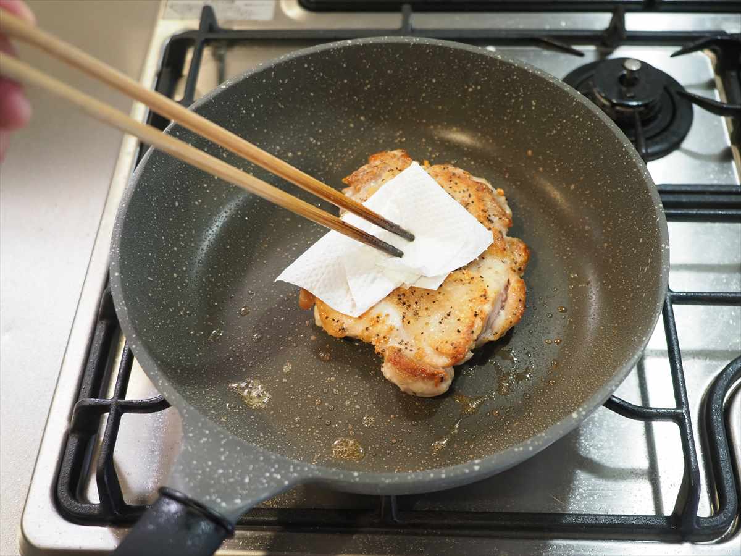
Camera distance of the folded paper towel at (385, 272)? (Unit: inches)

19 inches

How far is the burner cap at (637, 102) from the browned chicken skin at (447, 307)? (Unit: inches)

7 inches

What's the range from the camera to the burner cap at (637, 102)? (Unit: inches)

21 inches

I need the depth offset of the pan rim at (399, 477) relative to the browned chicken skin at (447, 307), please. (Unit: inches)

-3 inches

